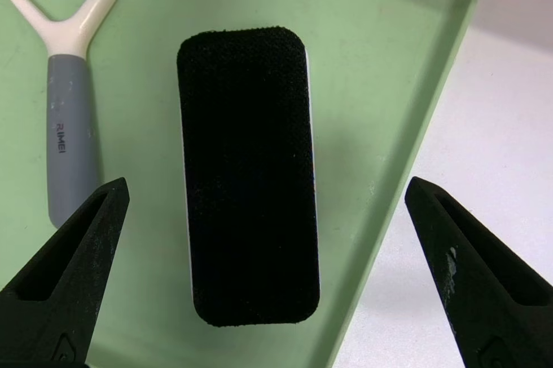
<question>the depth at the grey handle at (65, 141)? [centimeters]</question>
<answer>~16.8 cm.</answer>
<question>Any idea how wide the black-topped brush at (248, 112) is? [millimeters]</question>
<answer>~55 mm.</answer>
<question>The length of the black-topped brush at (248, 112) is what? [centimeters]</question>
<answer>~12.7 cm.</answer>
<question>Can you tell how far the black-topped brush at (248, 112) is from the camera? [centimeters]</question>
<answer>~15.7 cm.</answer>
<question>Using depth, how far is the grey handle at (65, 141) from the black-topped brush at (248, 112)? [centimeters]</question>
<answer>~8.5 cm.</answer>
